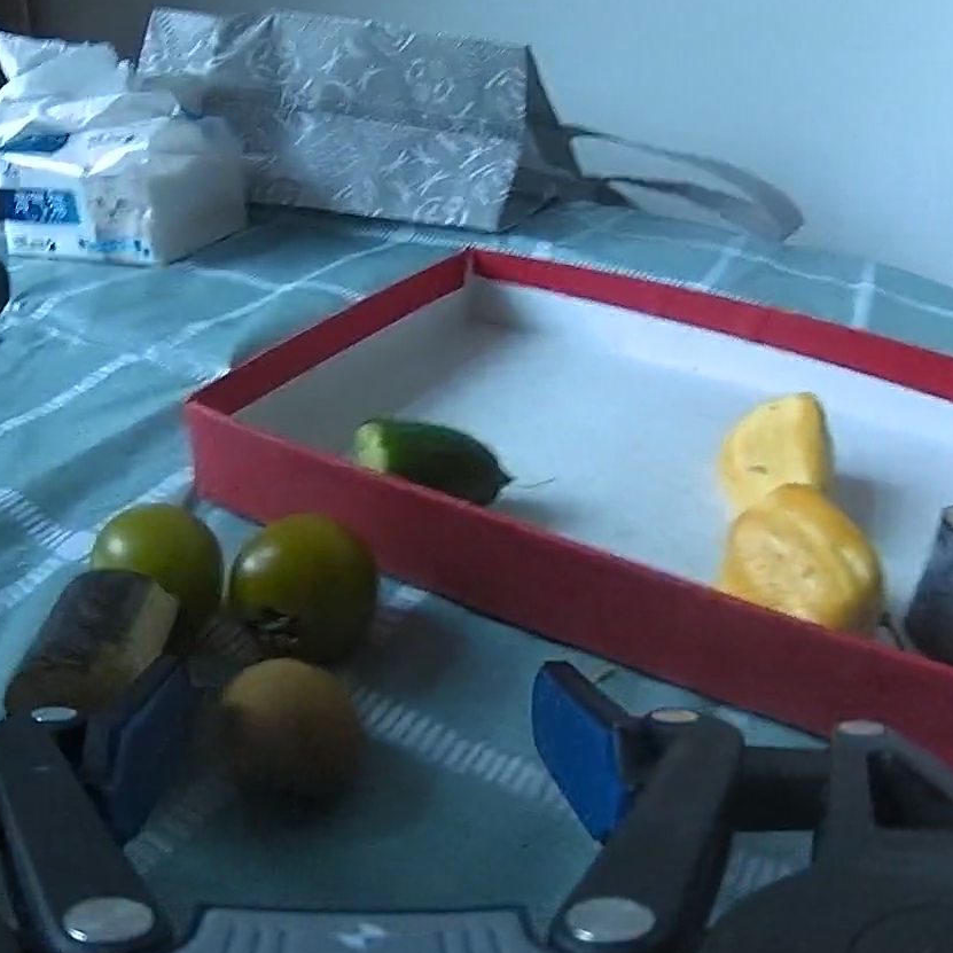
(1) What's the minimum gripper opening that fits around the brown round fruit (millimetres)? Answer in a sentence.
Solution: That'd be about 29 mm.
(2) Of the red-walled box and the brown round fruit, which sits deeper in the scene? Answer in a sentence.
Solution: The farther one is the red-walled box.
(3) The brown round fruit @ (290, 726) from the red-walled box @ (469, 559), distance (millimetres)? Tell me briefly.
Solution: roughly 67 mm
